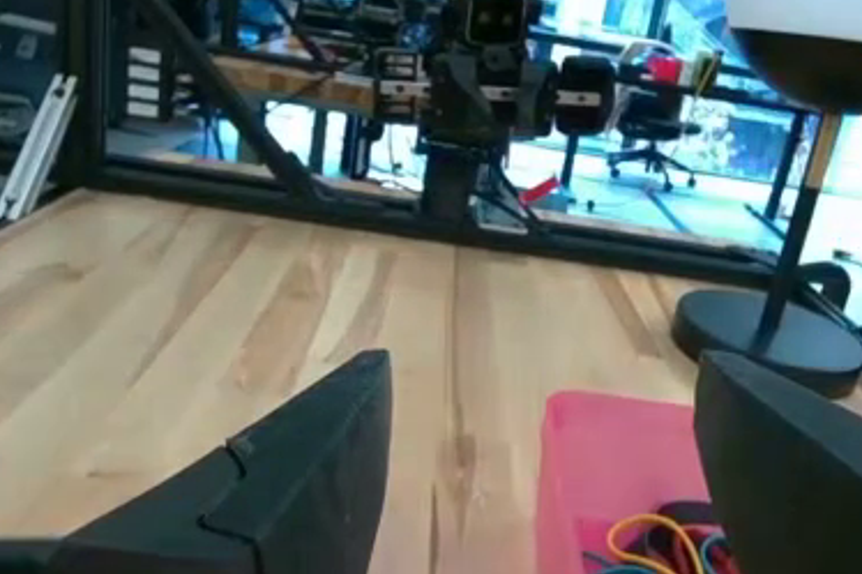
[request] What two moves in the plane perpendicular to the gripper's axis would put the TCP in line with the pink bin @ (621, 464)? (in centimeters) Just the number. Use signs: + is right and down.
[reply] 5.7, 17.5
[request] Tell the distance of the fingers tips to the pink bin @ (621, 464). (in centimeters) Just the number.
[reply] 29.3
